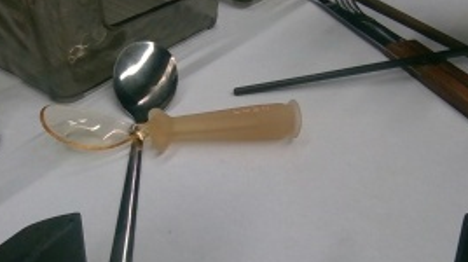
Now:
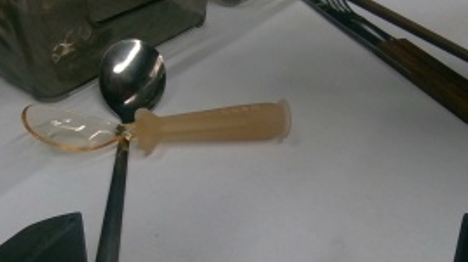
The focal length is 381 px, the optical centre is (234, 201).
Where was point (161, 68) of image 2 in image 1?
[173, 70]
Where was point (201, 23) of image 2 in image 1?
[212, 25]
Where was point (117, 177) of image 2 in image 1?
[131, 175]
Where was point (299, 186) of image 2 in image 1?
[308, 185]
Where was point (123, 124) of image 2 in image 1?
[136, 124]
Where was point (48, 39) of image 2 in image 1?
[64, 41]
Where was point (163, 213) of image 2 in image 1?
[175, 211]
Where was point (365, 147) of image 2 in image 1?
[374, 147]
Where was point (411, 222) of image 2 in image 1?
[419, 222]
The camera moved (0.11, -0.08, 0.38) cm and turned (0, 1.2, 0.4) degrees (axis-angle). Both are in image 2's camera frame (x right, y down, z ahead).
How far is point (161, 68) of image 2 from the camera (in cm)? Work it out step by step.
Match in image 1: (173, 70)
Lens distortion: small
With the camera's turn undone = (173, 70) rotated by (0, -1.2, -0.4) degrees = (164, 70)
Shift in x = 164 - 161 = 3 px, too small to triangulate
Depth by eye ≈ 21.5 cm
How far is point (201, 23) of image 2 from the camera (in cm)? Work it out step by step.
Match in image 1: (212, 25)
Lens distortion: small
With the camera's turn undone = (212, 25) rotated by (0, -1.2, -0.4) degrees = (203, 25)
Shift in x = 203 - 201 = 2 px, too small to triangulate
Depth by eye ≈ 28.5 cm
